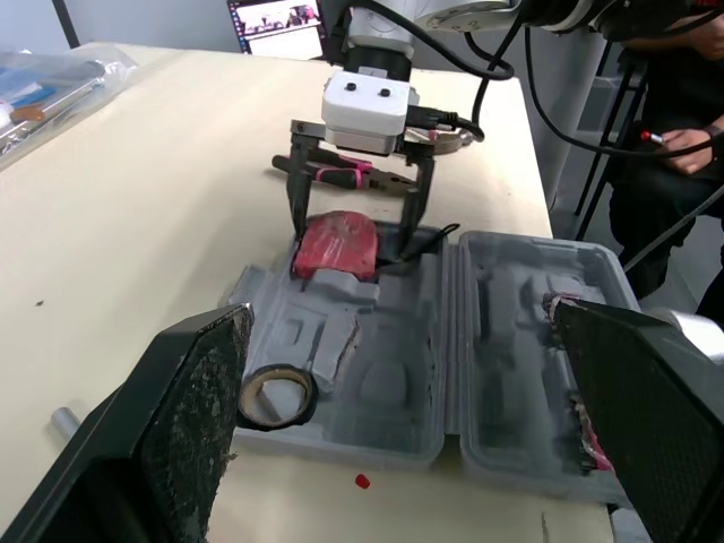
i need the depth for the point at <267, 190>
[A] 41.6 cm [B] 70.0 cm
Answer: A
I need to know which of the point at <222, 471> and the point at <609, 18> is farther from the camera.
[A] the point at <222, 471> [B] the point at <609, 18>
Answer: B
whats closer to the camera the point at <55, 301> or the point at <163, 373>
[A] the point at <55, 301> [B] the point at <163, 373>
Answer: B
